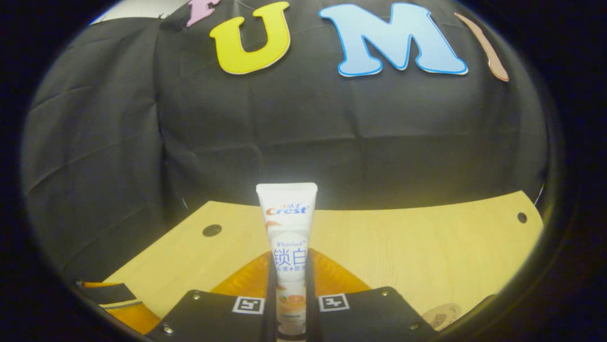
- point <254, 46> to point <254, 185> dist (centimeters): 53.2
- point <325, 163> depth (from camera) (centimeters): 49.6
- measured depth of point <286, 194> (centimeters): 10.7
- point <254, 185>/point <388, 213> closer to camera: point <388, 213>
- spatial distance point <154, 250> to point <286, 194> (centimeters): 46.8
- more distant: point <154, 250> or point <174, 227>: point <174, 227>
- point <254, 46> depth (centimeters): 42.9
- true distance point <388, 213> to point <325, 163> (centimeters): 22.7
